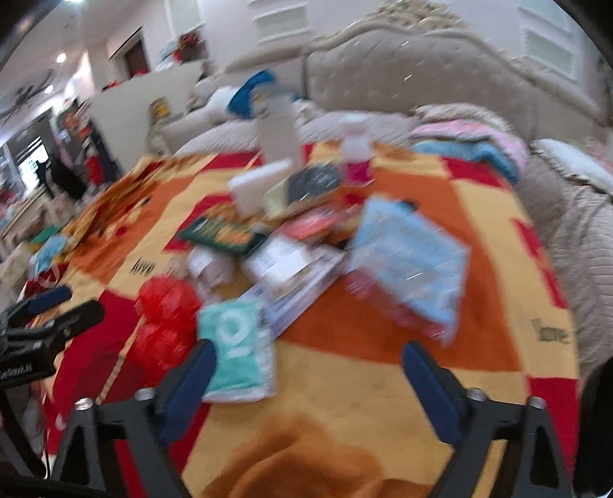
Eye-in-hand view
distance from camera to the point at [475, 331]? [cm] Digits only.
16.3
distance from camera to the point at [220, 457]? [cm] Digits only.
12.1
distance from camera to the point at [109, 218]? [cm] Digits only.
45.2
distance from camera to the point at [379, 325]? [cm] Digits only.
19.1
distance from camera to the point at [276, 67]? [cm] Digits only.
143.2
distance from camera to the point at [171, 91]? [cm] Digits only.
143.5
